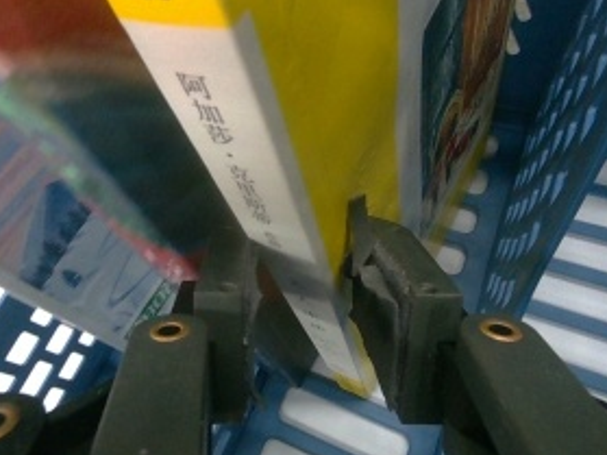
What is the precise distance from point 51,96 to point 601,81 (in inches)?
4.74

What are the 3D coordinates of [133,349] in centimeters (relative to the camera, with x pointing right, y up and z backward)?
(-2.4, -1.7, -6.4)

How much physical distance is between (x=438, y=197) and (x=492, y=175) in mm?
78

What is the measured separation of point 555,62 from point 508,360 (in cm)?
20.2

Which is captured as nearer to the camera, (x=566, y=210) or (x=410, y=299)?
(x=410, y=299)

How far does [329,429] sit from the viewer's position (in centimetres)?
21.6

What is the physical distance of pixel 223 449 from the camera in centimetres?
19.9

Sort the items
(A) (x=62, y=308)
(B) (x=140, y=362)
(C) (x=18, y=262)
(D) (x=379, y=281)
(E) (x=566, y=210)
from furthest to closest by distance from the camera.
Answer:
(A) (x=62, y=308) → (C) (x=18, y=262) → (E) (x=566, y=210) → (D) (x=379, y=281) → (B) (x=140, y=362)

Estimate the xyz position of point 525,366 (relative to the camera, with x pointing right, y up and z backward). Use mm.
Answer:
(29, -18, -64)

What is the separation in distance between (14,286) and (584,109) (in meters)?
0.177

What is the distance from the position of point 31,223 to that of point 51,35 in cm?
11.7

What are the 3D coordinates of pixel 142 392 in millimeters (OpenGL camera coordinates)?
(-20, -20, -56)

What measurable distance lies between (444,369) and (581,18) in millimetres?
170

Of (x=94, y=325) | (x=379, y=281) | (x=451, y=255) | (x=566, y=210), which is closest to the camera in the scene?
(x=379, y=281)

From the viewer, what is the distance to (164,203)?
0.074 meters

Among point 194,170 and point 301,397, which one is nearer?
point 194,170

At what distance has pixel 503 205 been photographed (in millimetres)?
251

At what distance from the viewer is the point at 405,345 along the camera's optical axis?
7.5 centimetres

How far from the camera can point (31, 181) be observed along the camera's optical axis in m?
0.139

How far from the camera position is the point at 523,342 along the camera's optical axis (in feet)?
0.225

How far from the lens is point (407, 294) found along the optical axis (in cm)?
7.4

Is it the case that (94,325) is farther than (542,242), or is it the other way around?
(94,325)

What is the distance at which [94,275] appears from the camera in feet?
0.595
